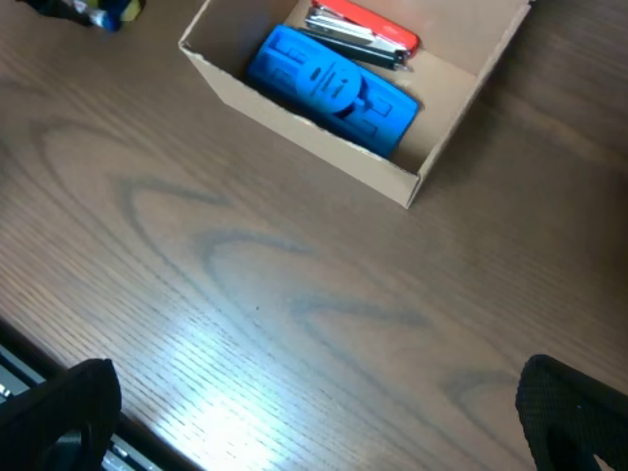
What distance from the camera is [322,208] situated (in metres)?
0.364

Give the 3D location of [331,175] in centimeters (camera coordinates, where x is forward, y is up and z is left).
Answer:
(36.7, 5.1, -1.5)

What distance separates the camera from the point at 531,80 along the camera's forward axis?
1.169 ft

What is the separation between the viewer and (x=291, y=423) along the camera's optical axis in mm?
343

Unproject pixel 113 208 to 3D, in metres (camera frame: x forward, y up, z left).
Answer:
(0.387, 0.025, 0.184)

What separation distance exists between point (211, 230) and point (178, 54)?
0.571 feet

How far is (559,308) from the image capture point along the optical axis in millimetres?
330

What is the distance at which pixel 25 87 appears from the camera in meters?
0.416

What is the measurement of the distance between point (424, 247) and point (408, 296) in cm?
4.2

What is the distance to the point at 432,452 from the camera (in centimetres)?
32.8

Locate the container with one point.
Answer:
[292,138]

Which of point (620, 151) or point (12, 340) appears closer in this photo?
point (620, 151)

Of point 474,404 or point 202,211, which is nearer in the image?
point 474,404

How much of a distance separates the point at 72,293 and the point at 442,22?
1.278 ft

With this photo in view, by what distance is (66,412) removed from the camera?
0.256 feet

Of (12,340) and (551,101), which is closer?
(551,101)

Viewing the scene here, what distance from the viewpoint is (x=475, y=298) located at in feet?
1.112

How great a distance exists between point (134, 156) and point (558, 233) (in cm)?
37.3
